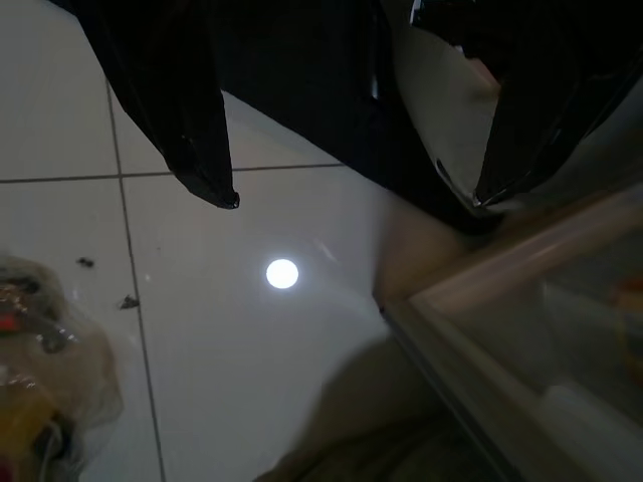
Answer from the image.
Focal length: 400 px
Answer this for the image: the bag near (41, 371) closer to the camera than point (112, 308)?
Answer: yep
How far away from the viewer does point (562, 111) sit (cm)? Roughly is fine.
Answer: 7cm
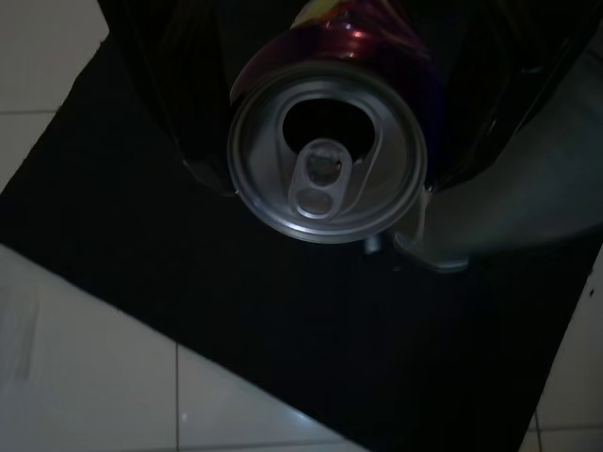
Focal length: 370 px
Answer this for the image: point (22, 393) closer to the camera than the drink can near (325, 155)?
Answer: nope
How far away from the viewer does point (121, 331) sit (cm)? Roughly is fine.
Answer: 65cm
